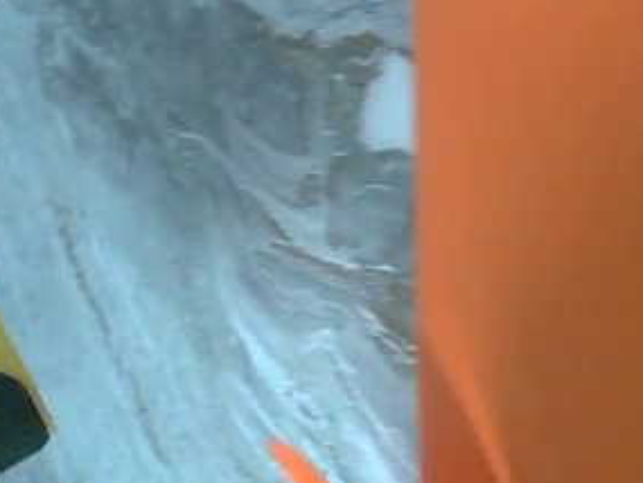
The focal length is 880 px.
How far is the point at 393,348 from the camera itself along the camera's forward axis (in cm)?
15.5

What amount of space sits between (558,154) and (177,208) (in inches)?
5.73

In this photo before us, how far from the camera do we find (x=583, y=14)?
0.097 meters

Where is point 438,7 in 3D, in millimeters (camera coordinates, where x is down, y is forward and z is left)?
(-35, 129, -17)

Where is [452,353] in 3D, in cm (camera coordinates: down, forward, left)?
(1.7, 13.6, -2.0)

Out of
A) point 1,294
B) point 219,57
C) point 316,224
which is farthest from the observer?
point 1,294

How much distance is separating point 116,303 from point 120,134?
5.9cm

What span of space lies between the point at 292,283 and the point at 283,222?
1.3 cm

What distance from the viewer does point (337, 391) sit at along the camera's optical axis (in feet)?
0.572

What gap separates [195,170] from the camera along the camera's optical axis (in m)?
0.219

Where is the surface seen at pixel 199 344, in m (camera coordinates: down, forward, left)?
(0.027, 0.233, 0.031)

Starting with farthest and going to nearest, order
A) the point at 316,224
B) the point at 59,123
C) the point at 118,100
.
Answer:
the point at 59,123, the point at 118,100, the point at 316,224

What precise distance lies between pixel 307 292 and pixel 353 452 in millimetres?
33

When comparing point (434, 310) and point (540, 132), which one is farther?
point (434, 310)

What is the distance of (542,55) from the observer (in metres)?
0.105

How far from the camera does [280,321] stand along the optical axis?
19.1 cm

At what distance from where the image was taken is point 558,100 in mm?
103

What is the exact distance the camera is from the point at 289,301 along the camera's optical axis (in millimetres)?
187

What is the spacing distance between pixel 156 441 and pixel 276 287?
10.7 cm

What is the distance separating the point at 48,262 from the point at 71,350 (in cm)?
3.7

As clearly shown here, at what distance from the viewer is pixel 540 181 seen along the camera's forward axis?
10.8 centimetres

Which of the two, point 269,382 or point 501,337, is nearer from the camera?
point 501,337

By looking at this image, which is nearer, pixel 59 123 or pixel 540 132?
pixel 540 132
